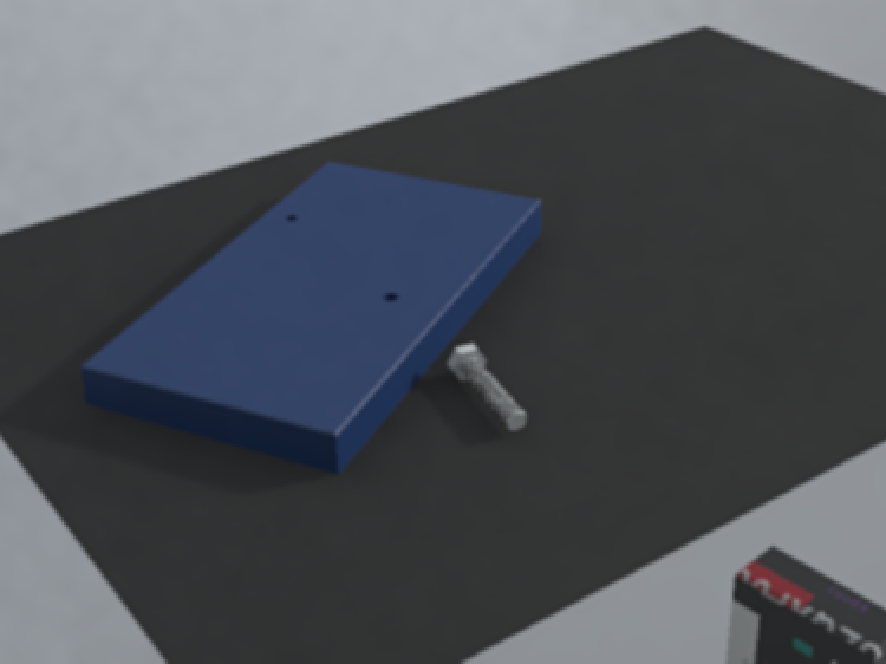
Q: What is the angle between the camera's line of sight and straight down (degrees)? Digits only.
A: 58
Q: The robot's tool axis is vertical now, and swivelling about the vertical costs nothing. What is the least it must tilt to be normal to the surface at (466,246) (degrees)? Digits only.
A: 0
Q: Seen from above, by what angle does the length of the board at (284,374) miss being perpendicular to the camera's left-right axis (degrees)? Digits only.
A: 25
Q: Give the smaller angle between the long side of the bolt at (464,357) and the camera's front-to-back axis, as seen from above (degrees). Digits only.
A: 23
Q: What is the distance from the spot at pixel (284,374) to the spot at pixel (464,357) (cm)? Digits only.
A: 5
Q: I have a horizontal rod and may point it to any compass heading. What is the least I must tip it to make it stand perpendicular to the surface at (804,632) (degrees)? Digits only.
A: 1
